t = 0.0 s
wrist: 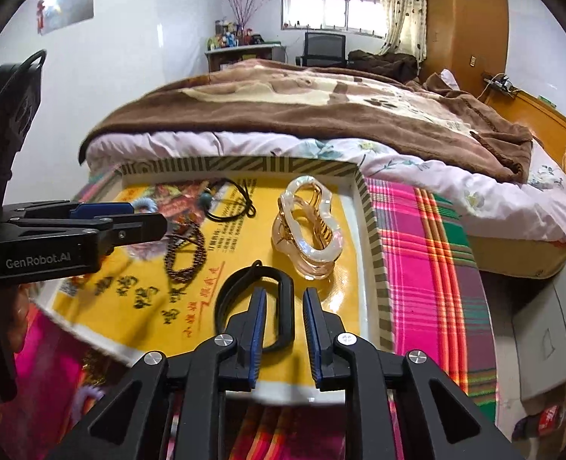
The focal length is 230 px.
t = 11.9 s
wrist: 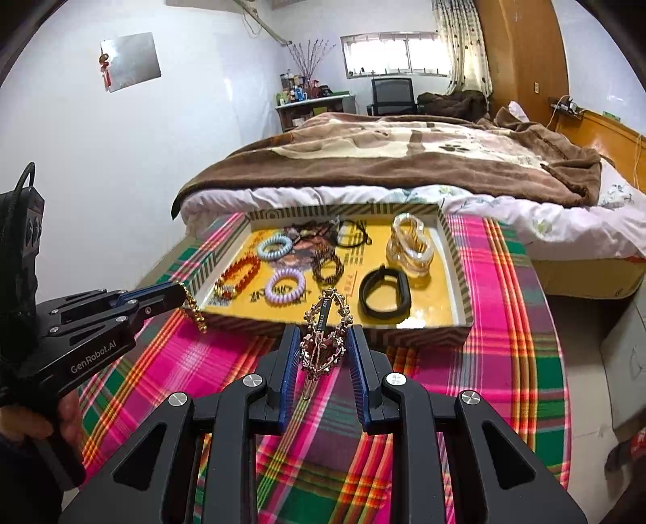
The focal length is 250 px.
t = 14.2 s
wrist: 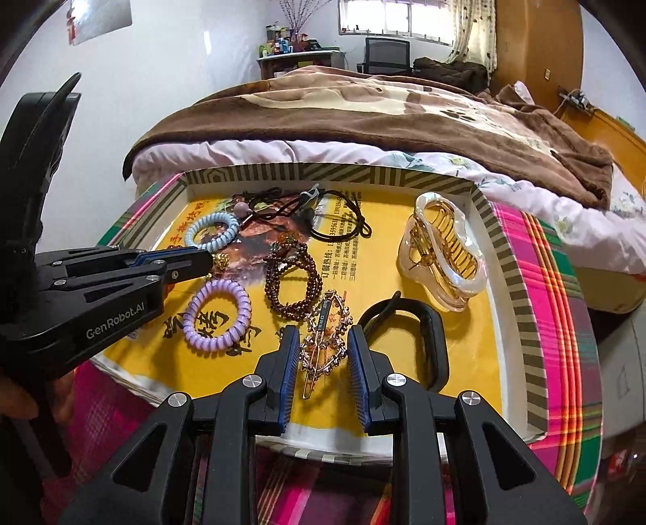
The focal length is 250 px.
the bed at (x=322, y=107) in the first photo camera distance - 0.633 m
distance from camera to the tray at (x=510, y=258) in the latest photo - 0.141 m
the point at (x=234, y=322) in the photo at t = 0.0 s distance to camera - 0.091 m
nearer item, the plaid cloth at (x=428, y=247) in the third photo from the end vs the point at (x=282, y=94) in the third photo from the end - The plaid cloth at (x=428, y=247) in the third photo from the end
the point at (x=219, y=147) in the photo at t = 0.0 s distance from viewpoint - 0.491 m
